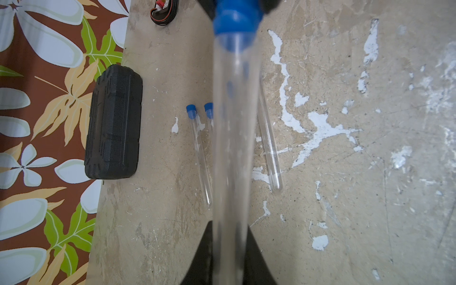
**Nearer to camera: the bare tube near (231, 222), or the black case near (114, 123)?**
The bare tube

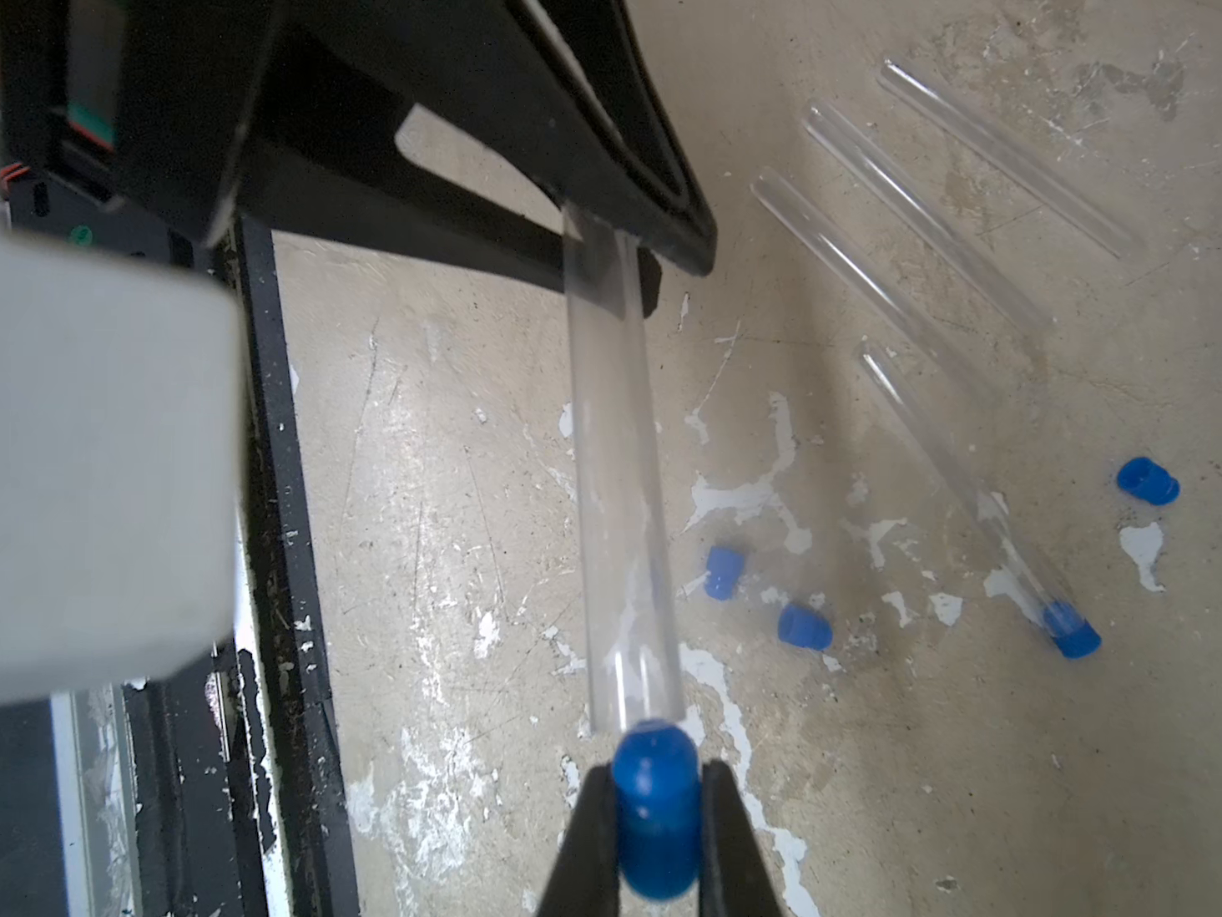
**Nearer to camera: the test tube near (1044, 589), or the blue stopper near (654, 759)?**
The blue stopper

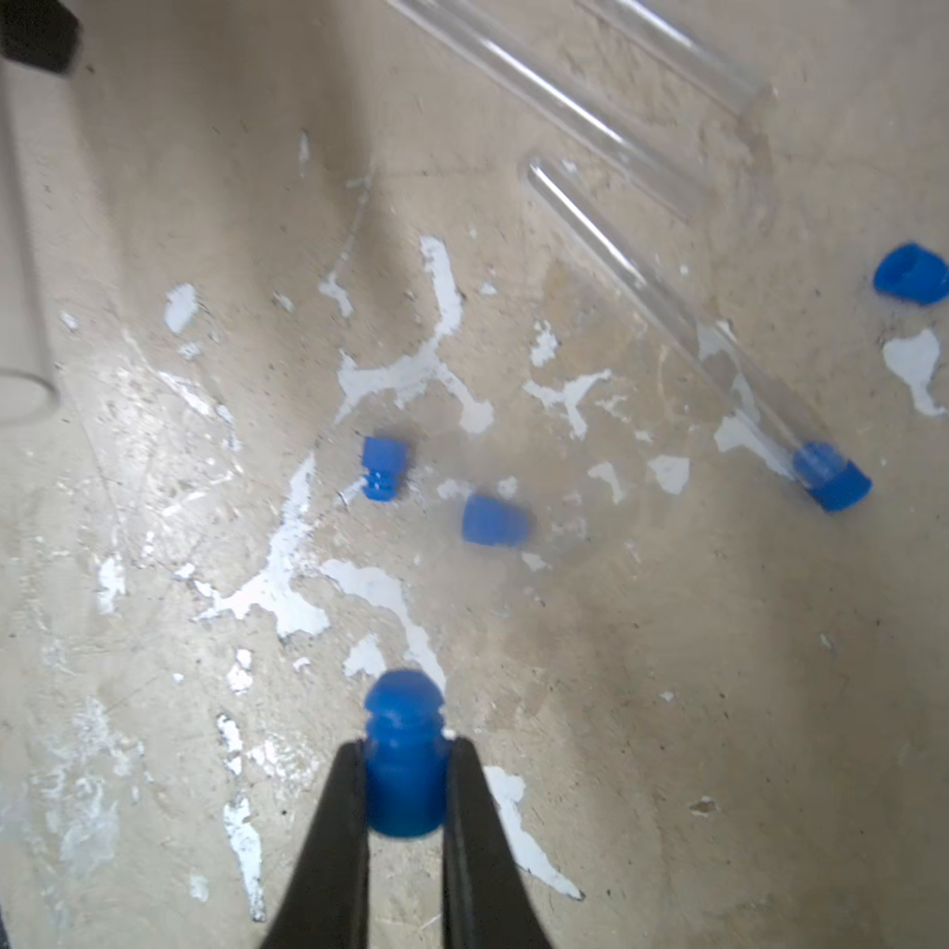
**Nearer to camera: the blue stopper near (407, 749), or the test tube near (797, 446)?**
The blue stopper

